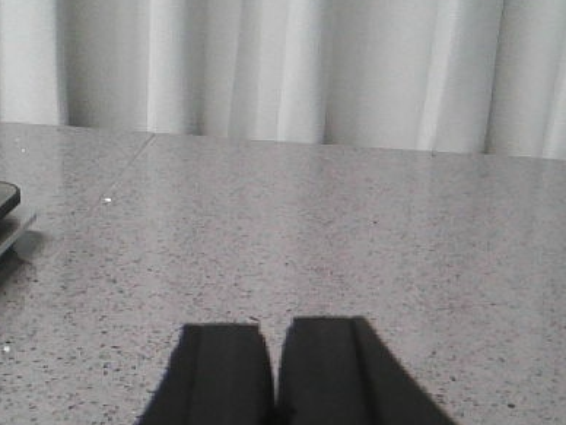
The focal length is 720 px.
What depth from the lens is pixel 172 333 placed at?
357 millimetres

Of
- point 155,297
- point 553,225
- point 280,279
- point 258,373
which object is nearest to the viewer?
point 258,373

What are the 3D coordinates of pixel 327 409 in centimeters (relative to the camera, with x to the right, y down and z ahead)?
(0.5, 2.4, 8.8)

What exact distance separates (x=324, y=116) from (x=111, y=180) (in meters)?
0.247

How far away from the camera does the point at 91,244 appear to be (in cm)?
44.7

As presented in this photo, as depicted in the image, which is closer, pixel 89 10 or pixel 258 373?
pixel 258 373

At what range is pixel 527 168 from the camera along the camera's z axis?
0.689 meters

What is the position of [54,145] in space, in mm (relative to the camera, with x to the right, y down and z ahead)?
(-208, -61, 647)

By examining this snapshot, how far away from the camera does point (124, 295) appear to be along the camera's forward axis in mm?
389

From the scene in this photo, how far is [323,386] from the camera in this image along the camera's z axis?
0.304 ft

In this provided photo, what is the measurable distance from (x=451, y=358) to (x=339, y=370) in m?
0.277

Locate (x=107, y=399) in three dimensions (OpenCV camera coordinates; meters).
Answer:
(-0.074, 0.078, 0.304)

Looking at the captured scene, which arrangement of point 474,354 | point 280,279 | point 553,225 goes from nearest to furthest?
point 474,354, point 280,279, point 553,225

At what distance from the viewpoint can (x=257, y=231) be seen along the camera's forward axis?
1.605 ft

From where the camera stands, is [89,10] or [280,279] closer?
[280,279]

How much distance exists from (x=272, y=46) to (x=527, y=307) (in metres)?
0.388

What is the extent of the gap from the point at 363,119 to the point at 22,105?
1.138 feet

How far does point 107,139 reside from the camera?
0.676 meters

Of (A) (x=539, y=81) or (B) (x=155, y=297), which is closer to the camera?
(B) (x=155, y=297)

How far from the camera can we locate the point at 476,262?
0.471 m

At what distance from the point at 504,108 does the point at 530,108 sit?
2.5cm

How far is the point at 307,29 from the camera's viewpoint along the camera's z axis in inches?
26.79

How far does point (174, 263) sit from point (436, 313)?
0.155 metres
